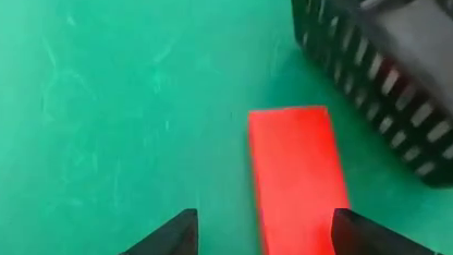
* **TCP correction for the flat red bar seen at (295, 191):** Right: 1.1 cm / up: 0.4 cm
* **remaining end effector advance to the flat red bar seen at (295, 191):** 1.3 cm
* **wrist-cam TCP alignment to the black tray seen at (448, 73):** Right: 8.5 cm / up: 3.8 cm
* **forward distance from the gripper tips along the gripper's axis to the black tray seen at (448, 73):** 6.2 cm
